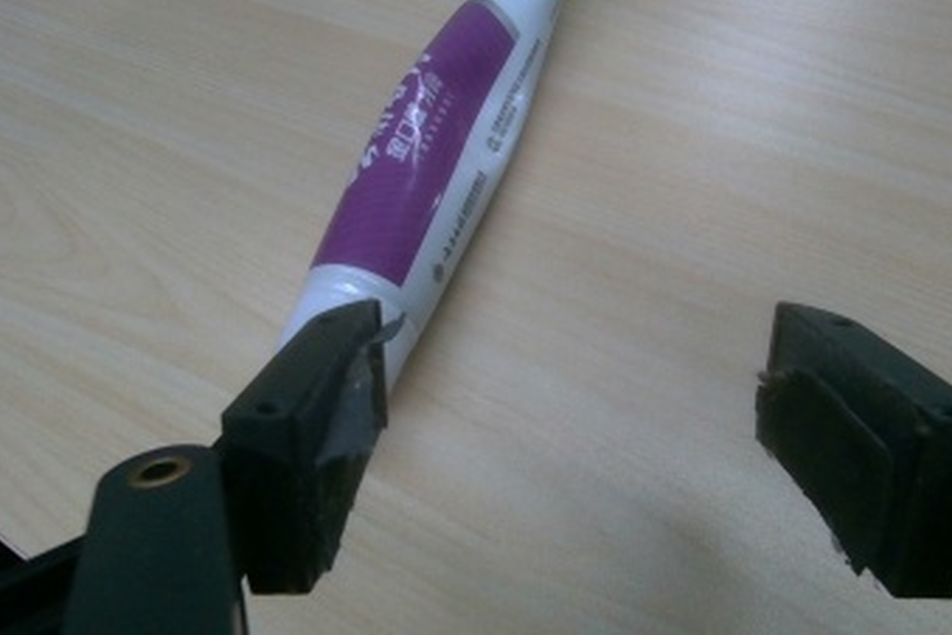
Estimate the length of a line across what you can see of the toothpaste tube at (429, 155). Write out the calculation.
True size ≈ 3.5 cm
Endpoints: (378, 130), (496, 189)
Apparent size = sqrt((496 - 378)^2 + (189 - 130)^2) = 132 px
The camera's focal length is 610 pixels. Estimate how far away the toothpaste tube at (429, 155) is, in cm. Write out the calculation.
Distance = focal length * true size / apparent size = 610 * 3.5 / 132 = 16.2 cm
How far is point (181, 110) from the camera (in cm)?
21.9
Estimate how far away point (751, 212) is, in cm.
17.5
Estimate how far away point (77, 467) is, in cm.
14.7
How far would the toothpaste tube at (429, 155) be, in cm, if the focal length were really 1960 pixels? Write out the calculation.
Distance = focal length * true size / apparent size = 1960 * 3.5 / 132 = 52.0 cm
